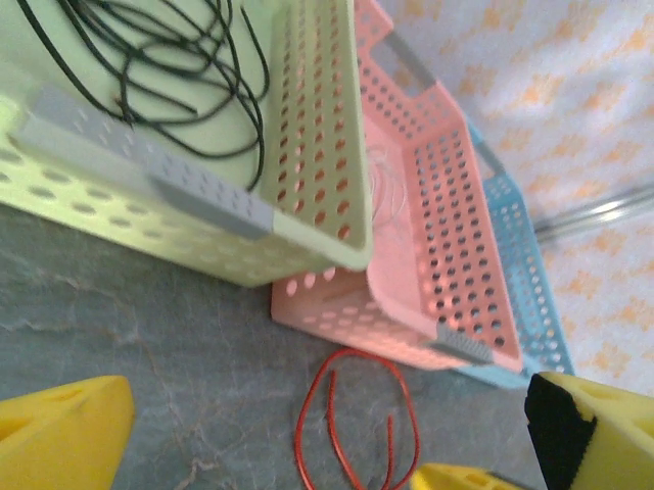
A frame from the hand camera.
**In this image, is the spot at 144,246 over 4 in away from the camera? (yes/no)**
Yes.

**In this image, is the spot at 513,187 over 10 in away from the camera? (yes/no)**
Yes.

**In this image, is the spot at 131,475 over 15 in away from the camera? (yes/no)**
No.

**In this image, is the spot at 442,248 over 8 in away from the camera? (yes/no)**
Yes.

